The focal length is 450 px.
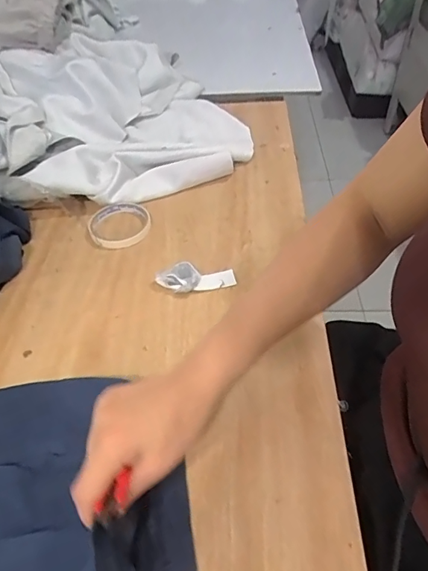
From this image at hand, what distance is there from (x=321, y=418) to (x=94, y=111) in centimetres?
63.8

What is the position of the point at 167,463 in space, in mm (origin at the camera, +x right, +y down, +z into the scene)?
(-32, 124, 315)

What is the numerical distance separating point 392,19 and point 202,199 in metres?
1.743

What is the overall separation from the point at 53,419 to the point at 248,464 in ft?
0.616

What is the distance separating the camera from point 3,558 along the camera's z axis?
1.161 ft

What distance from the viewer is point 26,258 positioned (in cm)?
62.9

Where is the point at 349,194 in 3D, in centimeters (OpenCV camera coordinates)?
(11.8, -7.9, 39.5)

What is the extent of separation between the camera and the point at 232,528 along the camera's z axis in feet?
1.244

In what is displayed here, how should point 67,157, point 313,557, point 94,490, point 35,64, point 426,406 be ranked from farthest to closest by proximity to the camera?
point 35,64 > point 67,157 > point 313,557 > point 94,490 > point 426,406

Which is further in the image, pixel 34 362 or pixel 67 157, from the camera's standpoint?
pixel 67 157

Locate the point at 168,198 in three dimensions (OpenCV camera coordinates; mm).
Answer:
(-70, -133, 698)

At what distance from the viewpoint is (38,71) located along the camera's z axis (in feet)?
2.593

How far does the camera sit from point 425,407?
0.277 meters

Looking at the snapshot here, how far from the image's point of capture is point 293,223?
643 mm

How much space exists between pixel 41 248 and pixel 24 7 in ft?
1.443

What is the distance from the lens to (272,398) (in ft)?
1.514

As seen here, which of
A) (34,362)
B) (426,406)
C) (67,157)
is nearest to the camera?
(426,406)

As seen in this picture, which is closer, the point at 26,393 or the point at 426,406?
the point at 426,406

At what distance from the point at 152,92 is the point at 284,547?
0.800m

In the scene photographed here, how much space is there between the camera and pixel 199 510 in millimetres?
389

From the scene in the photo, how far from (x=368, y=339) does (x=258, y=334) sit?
237 millimetres

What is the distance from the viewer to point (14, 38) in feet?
2.542

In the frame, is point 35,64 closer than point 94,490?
No
